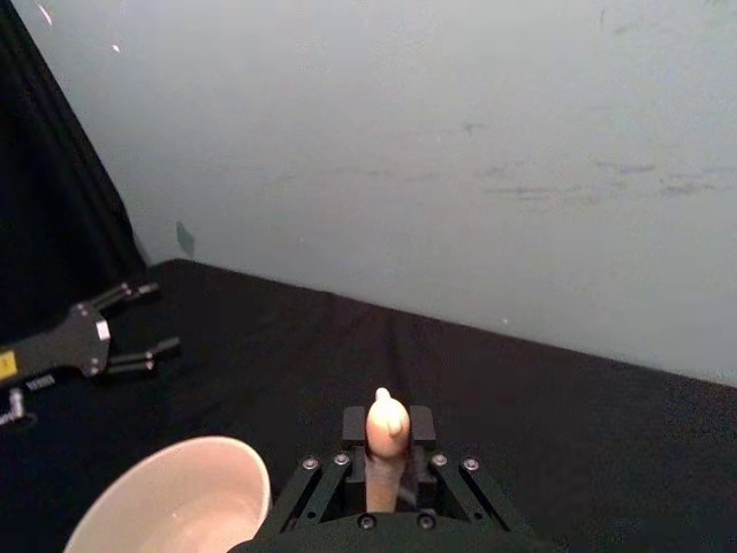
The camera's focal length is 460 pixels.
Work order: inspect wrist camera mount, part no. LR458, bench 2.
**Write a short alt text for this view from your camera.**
A robot gripper holds a pale, rounded object beside a pinkish-white bowl on a black-covered table, with another gripper at the left.

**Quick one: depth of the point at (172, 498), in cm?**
33.7

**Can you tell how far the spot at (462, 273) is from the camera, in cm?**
48.3

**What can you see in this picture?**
I see my dark gripper holding a pale, rounded object, a pinkish-white bowl next to it, a second black gripper at the left, and a black cloth in front of a pale grey wall.

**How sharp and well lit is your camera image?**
The image is somewhat soft and grainy, with a moderately lit pale wall and very dark fabric areas.

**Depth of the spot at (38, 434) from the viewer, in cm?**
51.0

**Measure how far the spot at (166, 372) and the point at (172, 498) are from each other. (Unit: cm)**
24.6

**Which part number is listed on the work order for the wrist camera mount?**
The part number listed is LR458.

